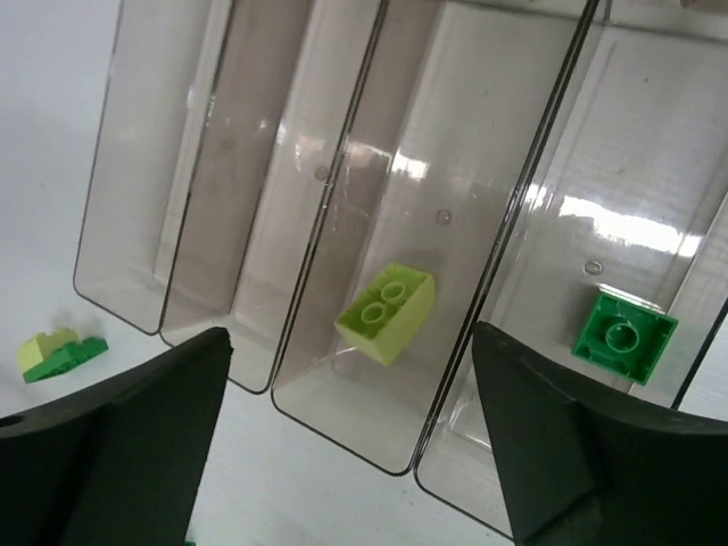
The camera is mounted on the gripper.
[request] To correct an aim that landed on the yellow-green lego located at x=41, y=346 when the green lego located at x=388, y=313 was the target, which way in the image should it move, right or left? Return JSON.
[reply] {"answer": "right"}
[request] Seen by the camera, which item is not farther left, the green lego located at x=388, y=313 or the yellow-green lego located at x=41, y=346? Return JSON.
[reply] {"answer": "the green lego"}
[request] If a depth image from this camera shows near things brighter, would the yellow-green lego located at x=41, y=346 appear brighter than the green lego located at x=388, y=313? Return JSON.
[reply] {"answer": "no"}
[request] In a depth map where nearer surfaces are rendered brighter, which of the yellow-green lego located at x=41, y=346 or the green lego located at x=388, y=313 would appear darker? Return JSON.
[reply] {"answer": "the yellow-green lego"}
